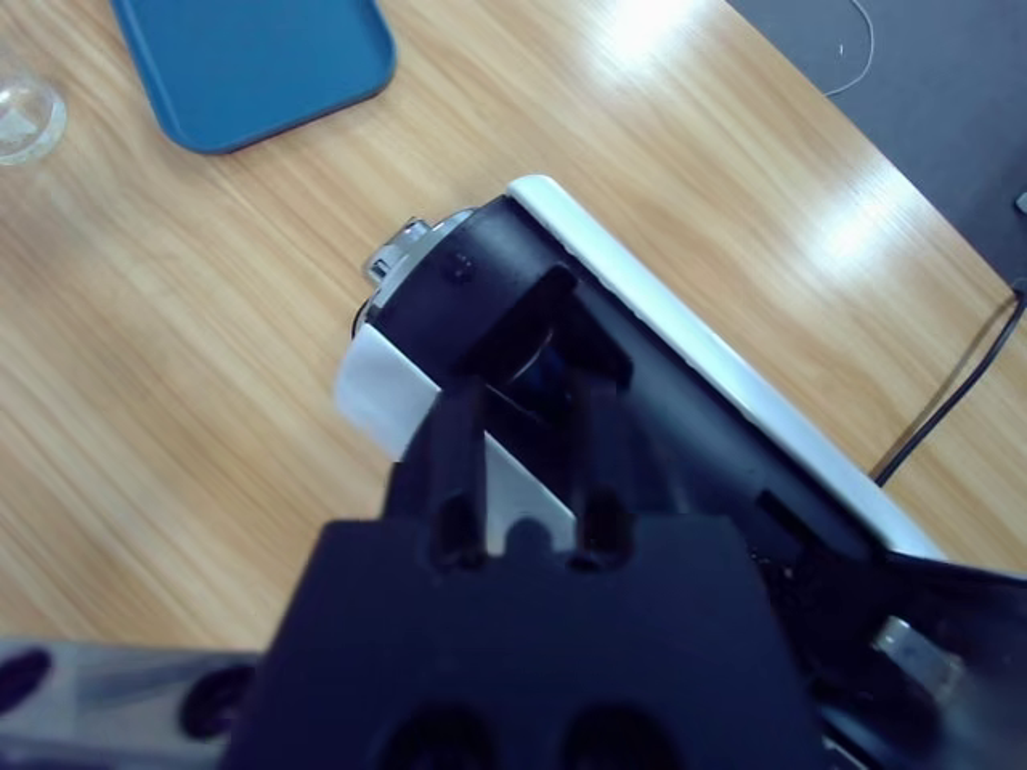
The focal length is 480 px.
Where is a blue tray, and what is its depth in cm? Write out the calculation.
Location: (257, 66)
Edge pixels: (140, 77), (392, 77)
Span in pixels = 392 - 140 = 252 px
True span ≈ 17.2 cm
Depth = focal length × true span / span in pixels = 480 × 17.2 / 252 = 32.8 cm
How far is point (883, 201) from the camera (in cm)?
38.2
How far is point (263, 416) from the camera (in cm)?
31.8
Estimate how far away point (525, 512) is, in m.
0.114
